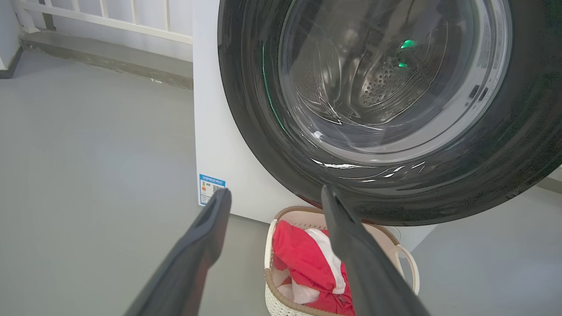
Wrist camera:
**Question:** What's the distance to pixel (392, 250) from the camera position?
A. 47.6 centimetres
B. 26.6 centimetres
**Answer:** A

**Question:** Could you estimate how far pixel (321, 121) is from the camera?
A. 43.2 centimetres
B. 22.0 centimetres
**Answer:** A

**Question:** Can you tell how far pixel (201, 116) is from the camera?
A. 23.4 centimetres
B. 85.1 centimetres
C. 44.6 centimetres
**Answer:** C

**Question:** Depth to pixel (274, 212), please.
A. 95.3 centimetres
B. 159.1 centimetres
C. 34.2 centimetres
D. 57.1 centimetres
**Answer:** D

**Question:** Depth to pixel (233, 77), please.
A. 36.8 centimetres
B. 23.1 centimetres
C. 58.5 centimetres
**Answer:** A

